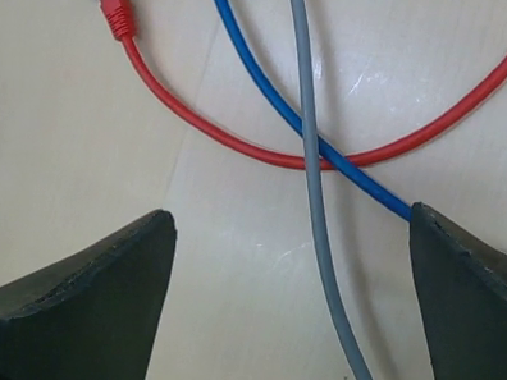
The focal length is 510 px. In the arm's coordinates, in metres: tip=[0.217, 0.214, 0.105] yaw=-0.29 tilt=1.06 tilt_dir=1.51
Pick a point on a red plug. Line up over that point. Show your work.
Red plug: at (117, 8)
Where the gripper would land: (368, 221)
Error right in the image: about -0.128 m
Error up in the image: about 0.113 m
Image right, in the arm's axes = (cos(yaw), sin(yaw)) = (cos(-0.29), sin(-0.29)) = (0.958, -0.286)
Image up, in the arm's axes = (-sin(yaw), cos(yaw)) = (0.286, 0.958)
Move = error right * image right + error up * image up = -0.128 * (0.958, -0.286) + 0.113 * (0.286, 0.958) = (-0.090, 0.145) m
New position = tip + move = (0.217, 0.214) + (-0.090, 0.145) = (0.127, 0.359) m
Length of the move = sqrt((-0.090)^2 + 0.145^2) = 0.171 m
Already lined up (within 0.02 m)? 0.171 >= 0.02, so no
